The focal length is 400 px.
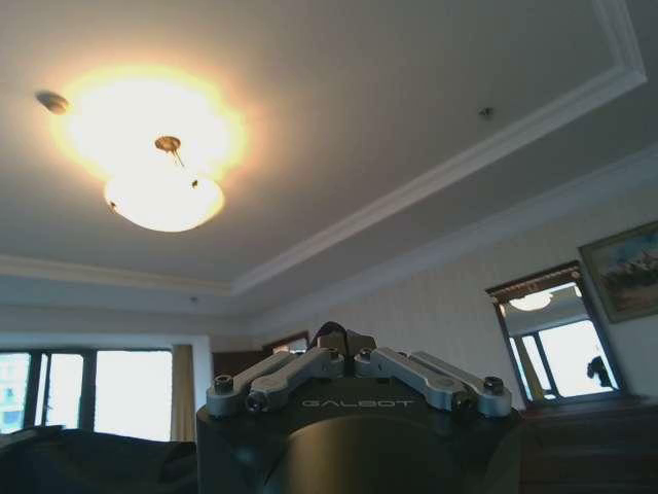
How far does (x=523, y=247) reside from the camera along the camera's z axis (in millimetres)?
2984

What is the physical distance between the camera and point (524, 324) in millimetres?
2882

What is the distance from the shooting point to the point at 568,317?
2.77 metres

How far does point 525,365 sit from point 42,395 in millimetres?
3951

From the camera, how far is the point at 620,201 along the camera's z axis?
8.634 feet

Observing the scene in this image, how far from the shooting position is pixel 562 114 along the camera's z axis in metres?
2.09

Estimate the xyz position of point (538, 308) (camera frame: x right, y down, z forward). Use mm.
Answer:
(1512, 416, 2831)

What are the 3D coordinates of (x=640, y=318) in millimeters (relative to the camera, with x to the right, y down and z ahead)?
(2019, 442, 2553)

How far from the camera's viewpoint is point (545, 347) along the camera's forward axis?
285.4cm

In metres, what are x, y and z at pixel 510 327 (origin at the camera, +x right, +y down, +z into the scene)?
(1.353, 0.570, 2.916)

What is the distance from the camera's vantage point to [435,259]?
132.65 inches

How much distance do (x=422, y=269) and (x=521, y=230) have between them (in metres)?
0.84

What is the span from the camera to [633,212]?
2581mm

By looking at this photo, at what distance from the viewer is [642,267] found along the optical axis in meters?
2.53
